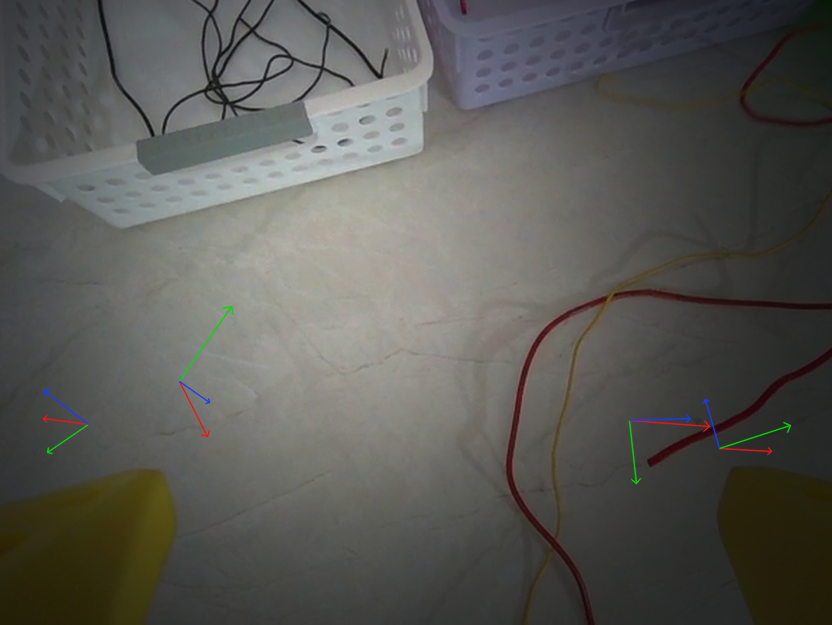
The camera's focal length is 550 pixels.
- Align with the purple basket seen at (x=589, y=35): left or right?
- For the purple basket seen at (x=589, y=35), it's right.
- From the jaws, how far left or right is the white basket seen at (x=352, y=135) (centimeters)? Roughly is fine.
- Around 5 cm left.
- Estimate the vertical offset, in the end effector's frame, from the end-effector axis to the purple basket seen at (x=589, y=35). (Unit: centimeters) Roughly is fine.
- Just 7 cm up.
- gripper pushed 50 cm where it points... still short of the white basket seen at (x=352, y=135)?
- Nope.
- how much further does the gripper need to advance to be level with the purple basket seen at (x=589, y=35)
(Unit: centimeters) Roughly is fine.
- Looks like 27 cm.
